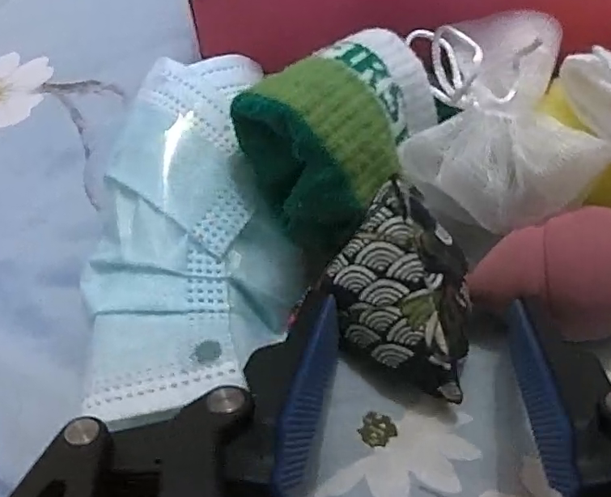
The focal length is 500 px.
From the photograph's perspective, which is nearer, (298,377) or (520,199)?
(298,377)

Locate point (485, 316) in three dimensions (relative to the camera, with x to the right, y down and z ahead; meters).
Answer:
(0.048, 0.019, 0.128)

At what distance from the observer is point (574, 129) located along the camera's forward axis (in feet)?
0.400

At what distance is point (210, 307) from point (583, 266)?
0.292 ft

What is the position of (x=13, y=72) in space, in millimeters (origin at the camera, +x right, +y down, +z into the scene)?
(-142, -73, 194)

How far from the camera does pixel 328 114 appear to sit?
0.112 metres

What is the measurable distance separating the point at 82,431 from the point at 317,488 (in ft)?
0.187

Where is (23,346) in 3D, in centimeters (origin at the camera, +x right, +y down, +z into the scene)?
(-8.9, 3.2, 13.5)

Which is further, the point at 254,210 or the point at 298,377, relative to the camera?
the point at 254,210

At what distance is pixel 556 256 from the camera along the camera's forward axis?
0.353ft

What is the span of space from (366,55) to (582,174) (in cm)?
6.7

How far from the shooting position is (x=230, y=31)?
16.5 centimetres

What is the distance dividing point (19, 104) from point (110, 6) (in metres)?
0.071

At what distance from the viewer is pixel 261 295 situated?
0.126m

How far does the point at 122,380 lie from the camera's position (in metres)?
0.096

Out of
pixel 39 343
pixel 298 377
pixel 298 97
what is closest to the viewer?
pixel 298 377

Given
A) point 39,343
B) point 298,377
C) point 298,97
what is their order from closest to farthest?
1. point 298,377
2. point 298,97
3. point 39,343

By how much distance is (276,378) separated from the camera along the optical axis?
90mm

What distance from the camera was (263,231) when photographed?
0.131 meters

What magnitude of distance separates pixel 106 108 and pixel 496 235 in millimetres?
146

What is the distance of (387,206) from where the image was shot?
117 mm

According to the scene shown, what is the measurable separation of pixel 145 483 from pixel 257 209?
7.8 centimetres
